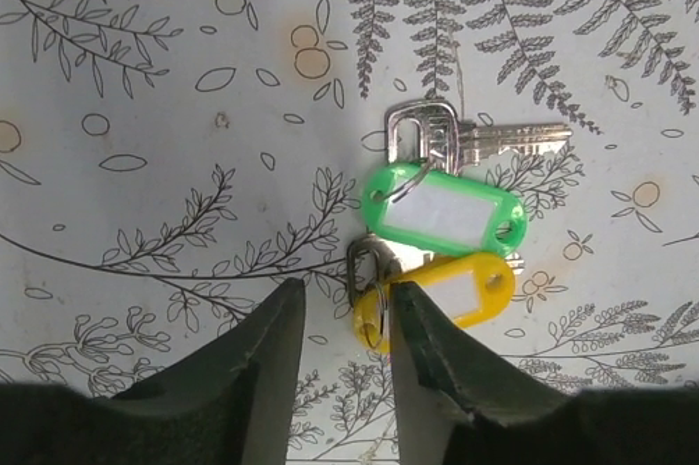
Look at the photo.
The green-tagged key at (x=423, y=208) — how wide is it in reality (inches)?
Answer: The green-tagged key at (x=423, y=208): about 0.9 inches.
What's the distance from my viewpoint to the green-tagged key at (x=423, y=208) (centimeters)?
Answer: Approximately 14.8 centimeters.
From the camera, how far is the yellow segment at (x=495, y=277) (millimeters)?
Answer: Somewhere near 155 millimeters.
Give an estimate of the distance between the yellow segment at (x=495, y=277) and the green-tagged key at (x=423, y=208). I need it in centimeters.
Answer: It's about 3.0 centimeters.
